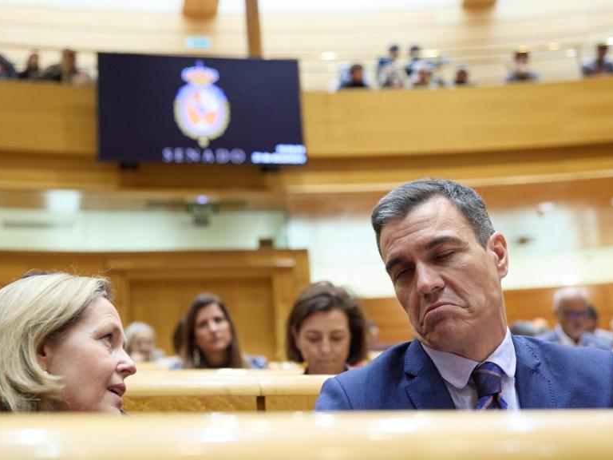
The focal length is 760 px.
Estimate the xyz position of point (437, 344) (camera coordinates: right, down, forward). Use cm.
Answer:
(28, 24, 163)

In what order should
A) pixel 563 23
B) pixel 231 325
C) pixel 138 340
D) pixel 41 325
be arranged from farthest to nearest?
pixel 563 23 → pixel 138 340 → pixel 231 325 → pixel 41 325

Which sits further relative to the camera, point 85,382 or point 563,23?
point 563,23

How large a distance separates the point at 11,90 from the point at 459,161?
5437 millimetres

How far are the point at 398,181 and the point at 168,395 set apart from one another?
298 inches

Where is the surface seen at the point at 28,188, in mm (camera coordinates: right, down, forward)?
(-3095, -458, 8315)

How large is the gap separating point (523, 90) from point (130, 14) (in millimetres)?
6151

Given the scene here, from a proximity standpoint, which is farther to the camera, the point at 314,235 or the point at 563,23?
the point at 563,23

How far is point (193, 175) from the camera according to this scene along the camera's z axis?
9.04 metres

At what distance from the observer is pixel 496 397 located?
62.5 inches

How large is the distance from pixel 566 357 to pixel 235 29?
11.1 metres

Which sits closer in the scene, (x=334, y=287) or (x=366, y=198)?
(x=334, y=287)

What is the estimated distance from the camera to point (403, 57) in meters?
10.2

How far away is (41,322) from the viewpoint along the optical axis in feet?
4.96

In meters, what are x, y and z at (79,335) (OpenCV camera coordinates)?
(-0.48, 0.22, 1.57)

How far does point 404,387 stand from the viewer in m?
1.67

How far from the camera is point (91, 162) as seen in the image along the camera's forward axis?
28.5 feet

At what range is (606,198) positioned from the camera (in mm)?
9940

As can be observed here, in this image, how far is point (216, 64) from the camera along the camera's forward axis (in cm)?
879

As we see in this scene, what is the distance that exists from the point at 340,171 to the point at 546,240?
154 inches

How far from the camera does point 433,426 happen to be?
36 cm

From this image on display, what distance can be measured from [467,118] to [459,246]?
8.17 m

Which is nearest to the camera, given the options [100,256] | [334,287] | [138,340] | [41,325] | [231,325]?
[41,325]
